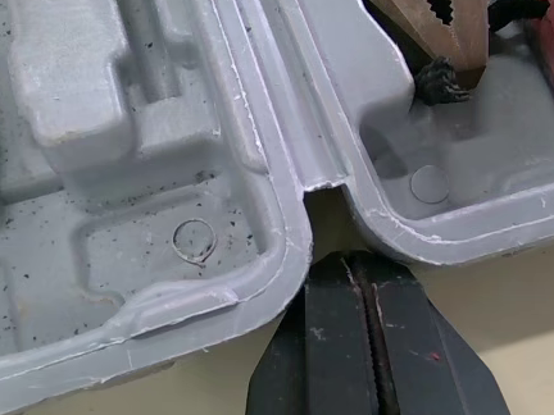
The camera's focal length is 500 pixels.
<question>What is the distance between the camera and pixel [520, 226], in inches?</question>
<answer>3.2 inches</answer>
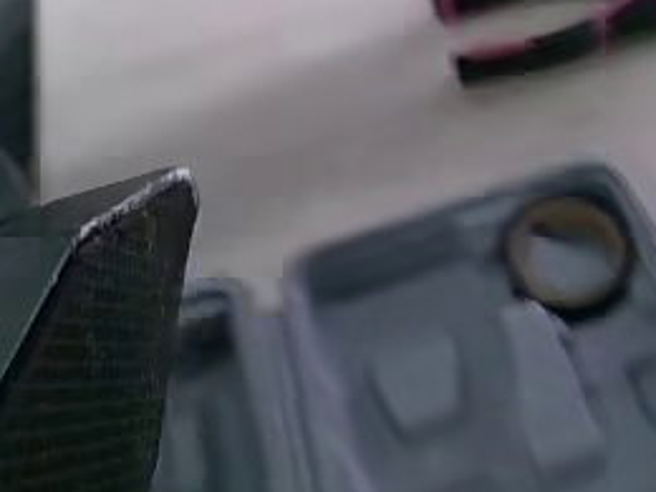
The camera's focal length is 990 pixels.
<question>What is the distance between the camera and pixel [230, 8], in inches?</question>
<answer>17.4 inches</answer>
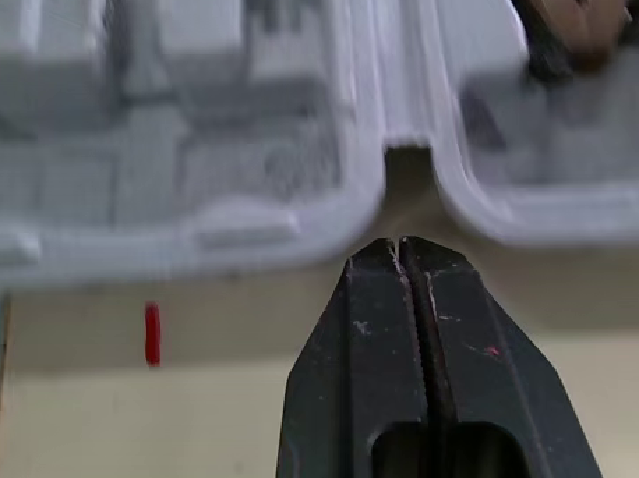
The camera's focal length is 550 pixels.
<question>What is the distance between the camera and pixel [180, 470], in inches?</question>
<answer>3.8 inches</answer>
